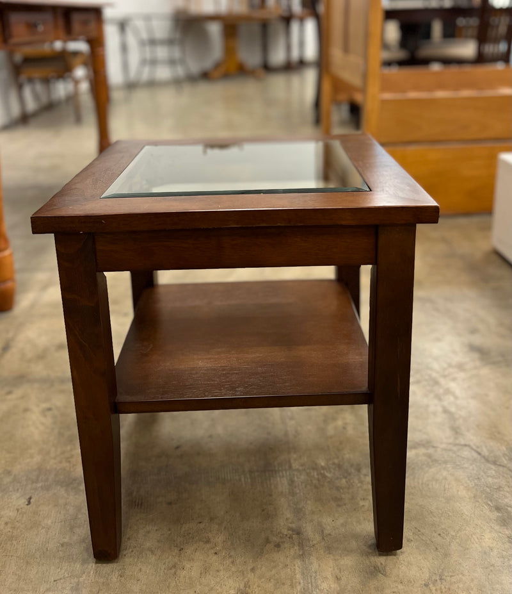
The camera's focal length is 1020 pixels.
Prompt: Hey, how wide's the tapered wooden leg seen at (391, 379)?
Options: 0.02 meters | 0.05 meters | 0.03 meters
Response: 0.05 meters

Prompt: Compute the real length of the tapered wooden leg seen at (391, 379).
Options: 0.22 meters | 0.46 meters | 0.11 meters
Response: 0.46 meters

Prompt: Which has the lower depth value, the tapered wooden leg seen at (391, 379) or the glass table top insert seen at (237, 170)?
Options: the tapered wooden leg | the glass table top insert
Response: the tapered wooden leg

